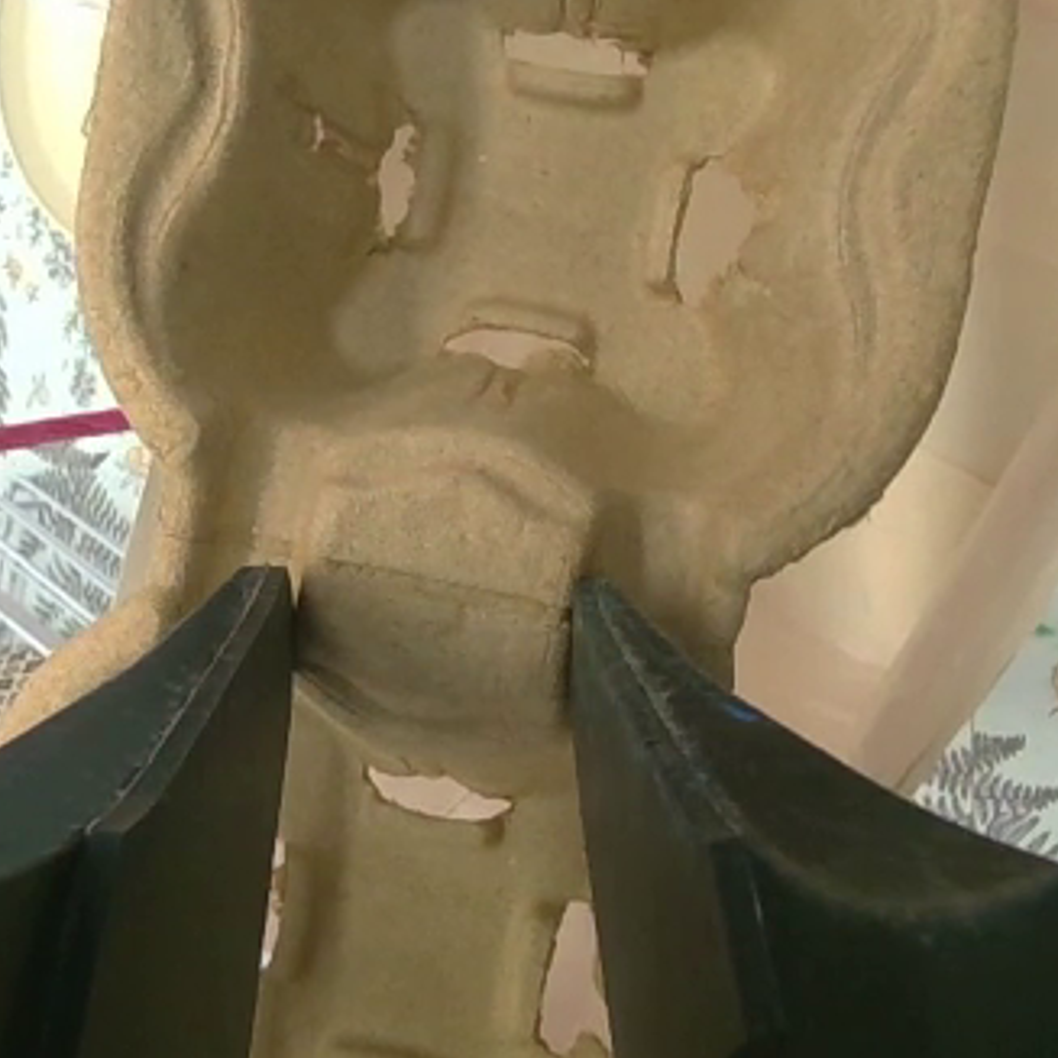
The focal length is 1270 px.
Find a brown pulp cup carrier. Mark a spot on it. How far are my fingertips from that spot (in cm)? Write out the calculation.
Where the fingertips would meet: pixel (428, 602), depth ≈ 14.9 cm
Brown pulp cup carrier: pixel (532, 211), depth ≈ 18.5 cm
Forward = object depth - fingertip depth = 18.5 - 14.9 = 3.6 cm
Right of the fingertips ≈ 1.5 cm
Down from the fingertips ≈ -5.2 cm
Straight-line distance = √(forward² + right² + down²) = √(3.6² + 1.5² + (-5.2)²) = 6.5 cm
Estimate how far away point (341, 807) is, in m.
0.168
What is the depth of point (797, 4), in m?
0.161
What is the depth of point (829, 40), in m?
0.156
